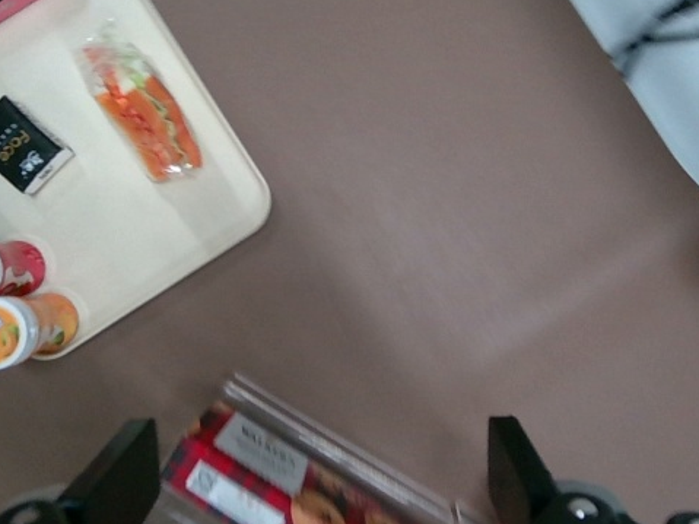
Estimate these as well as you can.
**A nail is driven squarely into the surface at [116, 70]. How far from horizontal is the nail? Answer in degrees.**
around 79°

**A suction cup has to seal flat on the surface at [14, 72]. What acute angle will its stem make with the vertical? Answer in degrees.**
around 1°

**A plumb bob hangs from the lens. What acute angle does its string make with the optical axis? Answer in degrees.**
around 2°

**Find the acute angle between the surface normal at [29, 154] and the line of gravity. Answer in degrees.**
around 3°

